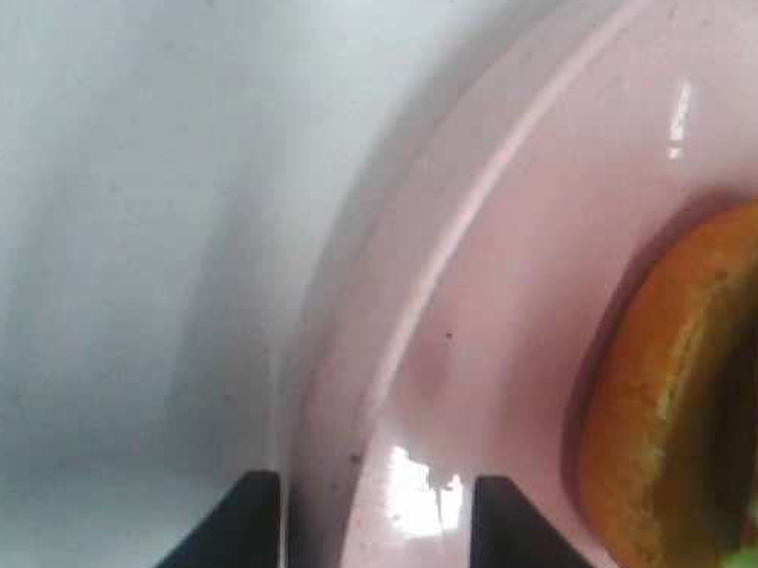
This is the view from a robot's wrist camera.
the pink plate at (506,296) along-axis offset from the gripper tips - 3 centimetres.
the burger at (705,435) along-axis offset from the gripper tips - 4 centimetres.
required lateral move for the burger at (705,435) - Right.
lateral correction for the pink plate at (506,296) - Right.
